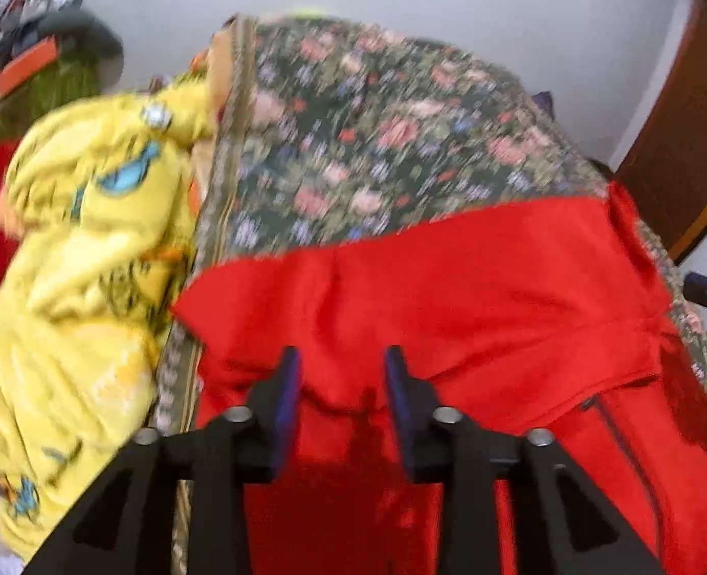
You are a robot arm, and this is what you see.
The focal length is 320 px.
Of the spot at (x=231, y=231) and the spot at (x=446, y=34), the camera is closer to the spot at (x=231, y=231).
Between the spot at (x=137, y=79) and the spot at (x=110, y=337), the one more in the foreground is the spot at (x=110, y=337).
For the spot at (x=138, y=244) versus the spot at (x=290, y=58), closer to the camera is the spot at (x=138, y=244).
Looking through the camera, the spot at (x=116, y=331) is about 19 cm away.
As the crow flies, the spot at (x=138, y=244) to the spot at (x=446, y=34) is 144 cm.
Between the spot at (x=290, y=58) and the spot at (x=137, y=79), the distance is 123 cm.
